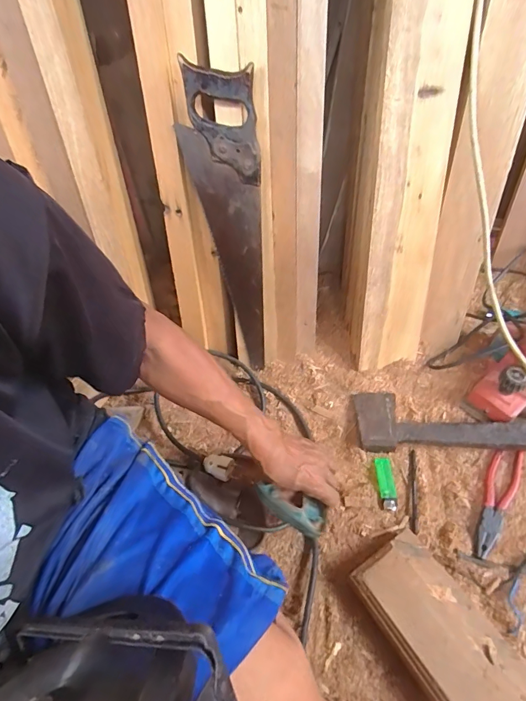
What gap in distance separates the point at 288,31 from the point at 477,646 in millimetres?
787

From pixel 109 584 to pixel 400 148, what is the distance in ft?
2.13

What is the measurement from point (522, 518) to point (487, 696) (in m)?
0.25

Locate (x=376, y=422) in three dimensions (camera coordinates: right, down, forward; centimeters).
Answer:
(19.9, 12.6, 70.5)

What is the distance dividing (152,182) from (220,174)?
33.7 cm

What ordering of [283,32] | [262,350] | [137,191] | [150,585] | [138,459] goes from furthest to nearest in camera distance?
[137,191] → [262,350] → [283,32] → [138,459] → [150,585]

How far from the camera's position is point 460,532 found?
60.9cm

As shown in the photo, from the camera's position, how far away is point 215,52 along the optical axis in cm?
49.8

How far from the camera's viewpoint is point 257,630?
0.33 metres

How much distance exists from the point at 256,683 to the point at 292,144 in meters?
0.60

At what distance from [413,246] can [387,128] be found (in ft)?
0.61

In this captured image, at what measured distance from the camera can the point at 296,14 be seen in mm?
478

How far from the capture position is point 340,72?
0.80 metres

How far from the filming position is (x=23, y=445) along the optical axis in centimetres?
28.3

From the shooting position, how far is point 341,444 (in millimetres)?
709

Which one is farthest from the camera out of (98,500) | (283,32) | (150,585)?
(283,32)

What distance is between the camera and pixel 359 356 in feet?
2.54

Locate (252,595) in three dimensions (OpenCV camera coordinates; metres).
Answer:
(-0.009, 0.211, 0.345)

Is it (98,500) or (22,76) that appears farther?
(22,76)

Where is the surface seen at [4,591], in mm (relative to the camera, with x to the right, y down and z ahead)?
(-198, 185, 308)

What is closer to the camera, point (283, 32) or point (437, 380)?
point (283, 32)

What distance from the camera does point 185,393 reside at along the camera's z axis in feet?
1.62
